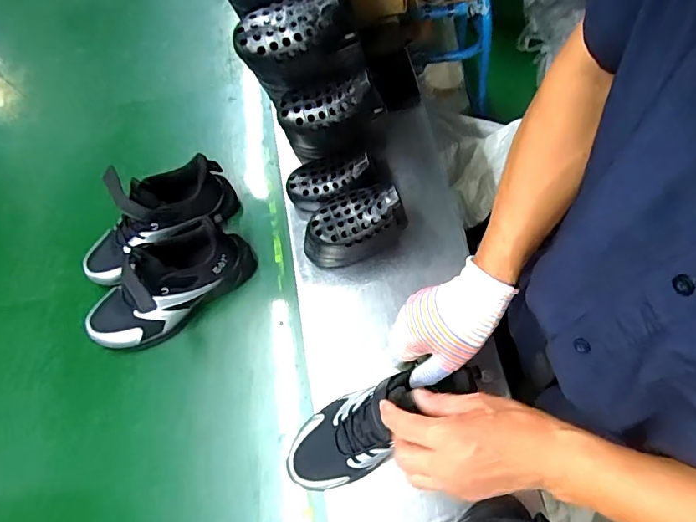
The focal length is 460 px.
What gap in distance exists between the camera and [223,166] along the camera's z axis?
0.745 metres

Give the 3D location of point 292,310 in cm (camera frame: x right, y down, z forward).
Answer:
(-7.4, 6.8, 64.4)

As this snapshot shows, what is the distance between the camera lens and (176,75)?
0.849 meters

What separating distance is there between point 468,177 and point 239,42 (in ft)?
2.068

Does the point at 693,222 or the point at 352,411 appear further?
the point at 352,411

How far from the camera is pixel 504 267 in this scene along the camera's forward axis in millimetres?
415

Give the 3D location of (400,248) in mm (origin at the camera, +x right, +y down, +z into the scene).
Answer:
(73, -18, 632)

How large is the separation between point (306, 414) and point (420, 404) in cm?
22.2

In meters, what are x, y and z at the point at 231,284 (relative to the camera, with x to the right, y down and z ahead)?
(-0.160, 0.033, 0.663)

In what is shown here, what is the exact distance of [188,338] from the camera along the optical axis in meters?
0.649

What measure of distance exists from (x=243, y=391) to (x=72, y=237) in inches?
13.90

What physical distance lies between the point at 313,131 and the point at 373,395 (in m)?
0.334

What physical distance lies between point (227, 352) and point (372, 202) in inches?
10.95

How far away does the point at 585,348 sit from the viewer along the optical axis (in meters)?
0.325

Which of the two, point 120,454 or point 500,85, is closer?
point 120,454

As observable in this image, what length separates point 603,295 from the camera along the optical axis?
0.287 m

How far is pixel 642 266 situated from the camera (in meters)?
0.250

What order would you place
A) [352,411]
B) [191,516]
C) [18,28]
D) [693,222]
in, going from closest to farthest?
[693,222] < [352,411] < [191,516] < [18,28]

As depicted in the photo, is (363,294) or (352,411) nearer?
(352,411)

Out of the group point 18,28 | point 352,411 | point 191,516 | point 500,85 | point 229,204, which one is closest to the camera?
point 352,411

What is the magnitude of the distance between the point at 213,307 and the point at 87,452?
22.8cm

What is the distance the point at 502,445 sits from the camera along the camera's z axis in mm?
346

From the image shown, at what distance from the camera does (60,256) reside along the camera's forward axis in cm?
71.4
